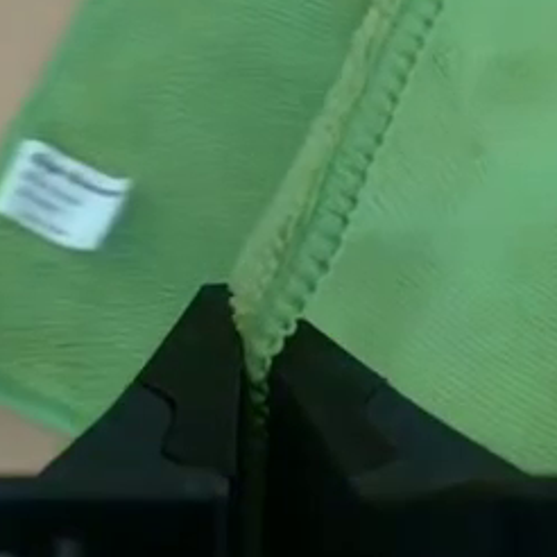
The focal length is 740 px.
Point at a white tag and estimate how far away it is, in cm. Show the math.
Position in the image: (60, 198)
Edge pixels: (8, 170), (111, 221)
Size in the image = sqrt((111 - 8)^2 + (221 - 170)^2) = 115 px
Real size ≈ 2.8 cm
Depth = focal length * real size / size in the image = 740 * 2.8 / 115 = 18.0 cm
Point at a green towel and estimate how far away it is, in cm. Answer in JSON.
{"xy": [447, 71], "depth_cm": 18.4}
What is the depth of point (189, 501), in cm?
3.4
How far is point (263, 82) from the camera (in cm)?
18.4
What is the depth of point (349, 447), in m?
0.06
